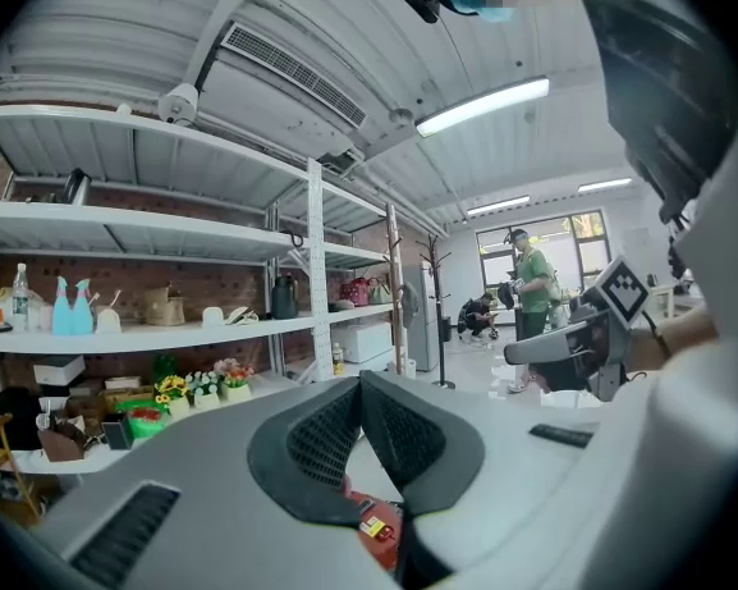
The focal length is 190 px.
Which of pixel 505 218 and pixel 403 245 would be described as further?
pixel 505 218

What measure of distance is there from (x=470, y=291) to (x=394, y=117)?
4.843 meters

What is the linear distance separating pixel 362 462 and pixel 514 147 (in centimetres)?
392.5

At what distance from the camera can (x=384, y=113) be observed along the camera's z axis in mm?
1498

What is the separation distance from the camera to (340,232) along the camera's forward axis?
2.087 meters

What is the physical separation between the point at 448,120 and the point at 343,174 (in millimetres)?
1208

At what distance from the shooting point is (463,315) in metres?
4.151

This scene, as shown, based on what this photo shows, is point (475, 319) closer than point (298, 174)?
No

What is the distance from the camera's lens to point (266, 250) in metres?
1.027

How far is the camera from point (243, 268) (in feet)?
4.167

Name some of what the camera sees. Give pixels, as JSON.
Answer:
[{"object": "vacuum", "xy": [376, 529]}]

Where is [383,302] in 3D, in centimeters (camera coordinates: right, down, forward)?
(11.9, 6.6, 162.7)

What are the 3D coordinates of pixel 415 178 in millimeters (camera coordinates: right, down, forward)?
(773, -1901, 2825)

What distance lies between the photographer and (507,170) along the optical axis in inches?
100.01

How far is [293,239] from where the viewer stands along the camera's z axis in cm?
90.3

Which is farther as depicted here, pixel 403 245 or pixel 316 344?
pixel 403 245

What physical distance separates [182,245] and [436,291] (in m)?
2.196

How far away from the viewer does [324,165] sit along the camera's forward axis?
1.924m
